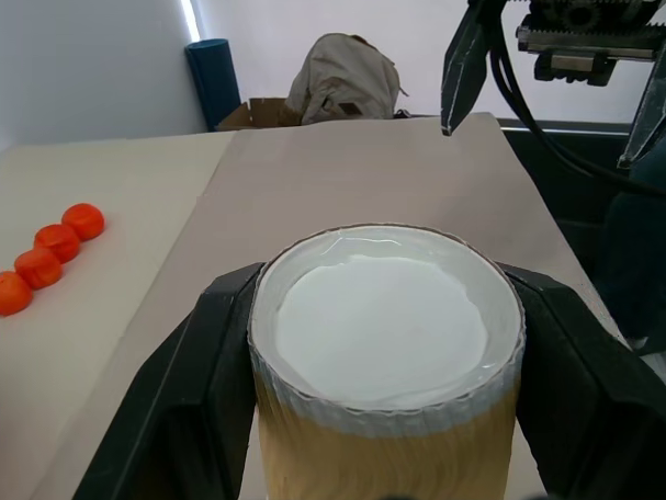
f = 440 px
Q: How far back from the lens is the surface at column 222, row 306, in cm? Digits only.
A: 7.6
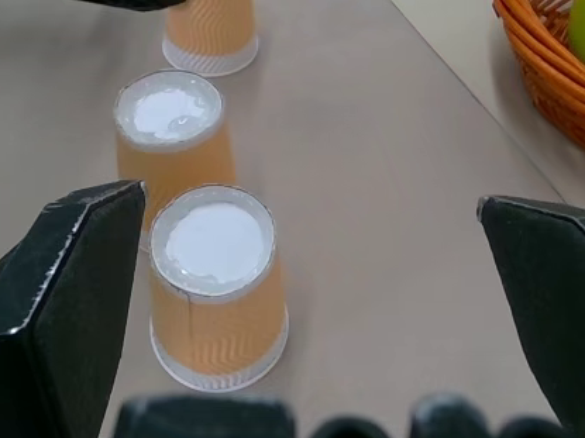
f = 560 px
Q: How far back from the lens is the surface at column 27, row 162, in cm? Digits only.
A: 33.6
